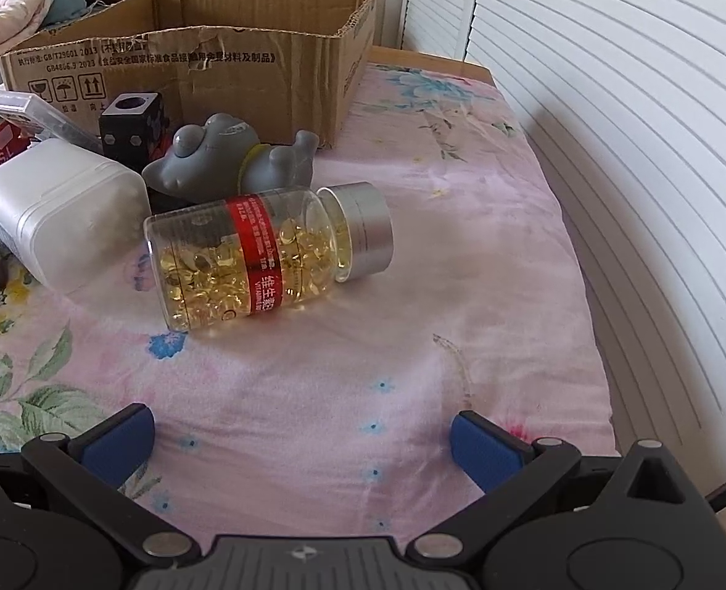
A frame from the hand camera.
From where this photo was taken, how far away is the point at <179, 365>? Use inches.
About 6.3 inches.

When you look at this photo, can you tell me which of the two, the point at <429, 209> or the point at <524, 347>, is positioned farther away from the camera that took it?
The point at <429, 209>.

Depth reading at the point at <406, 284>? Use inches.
About 8.0 inches.

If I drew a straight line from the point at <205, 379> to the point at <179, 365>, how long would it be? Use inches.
About 0.5 inches.

